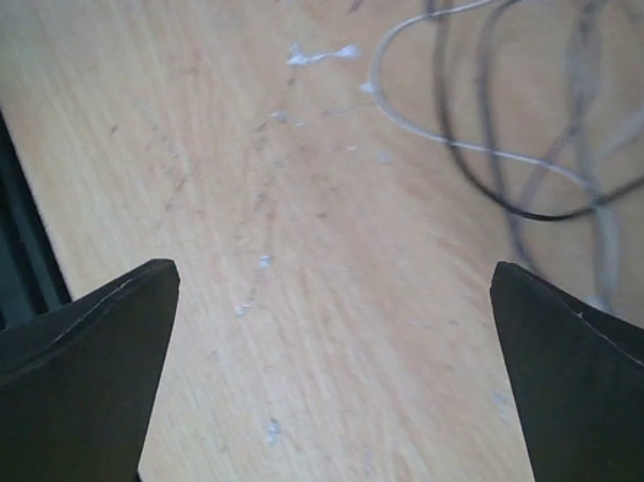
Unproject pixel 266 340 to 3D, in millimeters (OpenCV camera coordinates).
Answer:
(-28, 51, 301)

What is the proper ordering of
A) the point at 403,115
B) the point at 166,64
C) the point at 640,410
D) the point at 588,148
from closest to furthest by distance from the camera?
1. the point at 640,410
2. the point at 588,148
3. the point at 403,115
4. the point at 166,64

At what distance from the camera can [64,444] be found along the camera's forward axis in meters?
0.097

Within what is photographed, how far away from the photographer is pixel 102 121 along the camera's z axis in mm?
348

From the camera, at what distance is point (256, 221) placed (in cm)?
31.0

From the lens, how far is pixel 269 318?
0.990ft

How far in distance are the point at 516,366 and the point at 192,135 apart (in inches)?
9.73

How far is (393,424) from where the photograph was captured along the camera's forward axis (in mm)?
277

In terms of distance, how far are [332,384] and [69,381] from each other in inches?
7.95

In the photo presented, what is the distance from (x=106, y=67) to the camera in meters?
0.352

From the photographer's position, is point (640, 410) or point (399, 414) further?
point (399, 414)

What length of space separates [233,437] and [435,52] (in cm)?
22.5

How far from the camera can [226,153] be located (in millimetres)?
320

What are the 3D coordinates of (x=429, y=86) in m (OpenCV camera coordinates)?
(0.056, -0.080, 0.290)

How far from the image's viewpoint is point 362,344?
28.6cm

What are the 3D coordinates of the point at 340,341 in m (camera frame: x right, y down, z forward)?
(0.010, 0.050, 0.289)

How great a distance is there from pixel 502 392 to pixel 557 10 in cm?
19.0

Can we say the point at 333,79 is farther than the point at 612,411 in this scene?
Yes

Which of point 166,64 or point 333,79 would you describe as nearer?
point 333,79

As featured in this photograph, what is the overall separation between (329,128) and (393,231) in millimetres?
66

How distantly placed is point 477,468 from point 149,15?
0.312 meters

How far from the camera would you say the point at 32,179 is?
1.176 ft

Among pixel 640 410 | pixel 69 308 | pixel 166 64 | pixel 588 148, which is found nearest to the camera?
pixel 640 410
